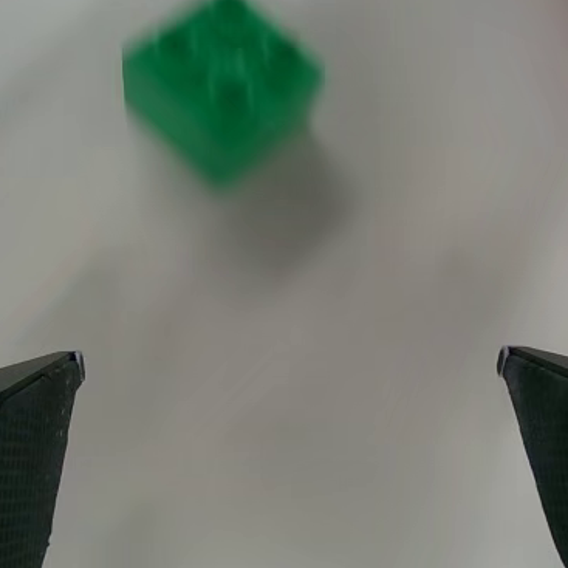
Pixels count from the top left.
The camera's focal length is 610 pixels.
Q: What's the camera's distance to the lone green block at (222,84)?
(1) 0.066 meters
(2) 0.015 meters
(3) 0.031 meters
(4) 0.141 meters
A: (4) 0.141 meters
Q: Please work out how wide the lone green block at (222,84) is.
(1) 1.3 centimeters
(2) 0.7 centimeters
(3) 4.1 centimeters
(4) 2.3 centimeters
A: (3) 4.1 centimeters
